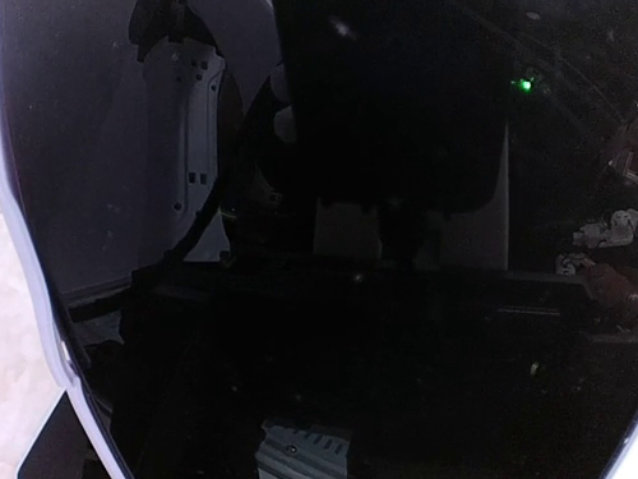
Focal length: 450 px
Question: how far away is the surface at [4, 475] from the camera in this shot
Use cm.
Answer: 21.3 cm.

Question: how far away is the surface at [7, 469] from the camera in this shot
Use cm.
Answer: 21.7 cm.

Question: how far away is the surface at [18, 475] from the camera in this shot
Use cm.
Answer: 20.8 cm.

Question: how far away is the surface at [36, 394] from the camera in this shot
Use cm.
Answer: 26.3 cm.

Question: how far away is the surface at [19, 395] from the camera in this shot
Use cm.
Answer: 25.8 cm.

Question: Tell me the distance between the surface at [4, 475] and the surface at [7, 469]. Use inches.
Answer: 0.2 in.

